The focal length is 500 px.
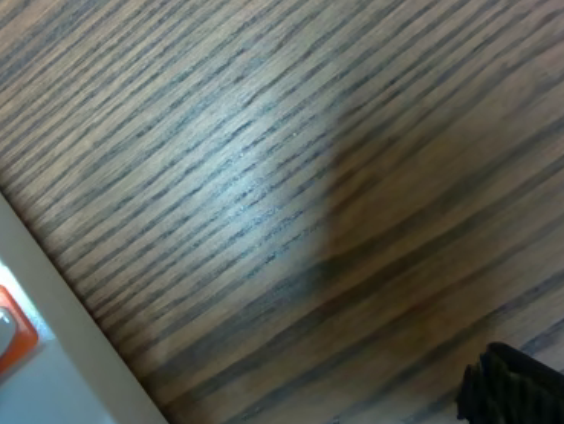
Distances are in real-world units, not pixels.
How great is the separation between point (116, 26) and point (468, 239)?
94mm

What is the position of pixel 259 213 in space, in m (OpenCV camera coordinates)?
(-0.005, 0.000, 0.114)

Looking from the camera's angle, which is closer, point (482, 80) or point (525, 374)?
point (525, 374)

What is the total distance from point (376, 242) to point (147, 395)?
65 mm

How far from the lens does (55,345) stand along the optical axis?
101 millimetres

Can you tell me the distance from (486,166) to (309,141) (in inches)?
1.49

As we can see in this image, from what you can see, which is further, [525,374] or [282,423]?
[282,423]

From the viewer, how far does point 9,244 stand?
0.355 feet

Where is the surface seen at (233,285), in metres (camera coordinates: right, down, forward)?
(-0.012, 0.017, 0.116)

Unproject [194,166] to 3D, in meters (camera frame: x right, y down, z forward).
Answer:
(-0.020, -0.011, 0.114)

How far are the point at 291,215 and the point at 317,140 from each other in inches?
0.70

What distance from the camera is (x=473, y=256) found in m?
0.111

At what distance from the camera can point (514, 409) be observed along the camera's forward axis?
3.56 inches

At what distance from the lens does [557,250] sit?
0.360 feet

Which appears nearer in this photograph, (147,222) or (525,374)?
(525,374)

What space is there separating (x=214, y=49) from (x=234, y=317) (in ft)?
0.204

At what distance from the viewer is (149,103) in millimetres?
114

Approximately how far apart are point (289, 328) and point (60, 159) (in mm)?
68

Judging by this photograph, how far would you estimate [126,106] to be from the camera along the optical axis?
0.376 feet

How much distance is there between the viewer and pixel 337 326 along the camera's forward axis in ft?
0.376

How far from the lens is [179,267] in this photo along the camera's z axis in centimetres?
11.7
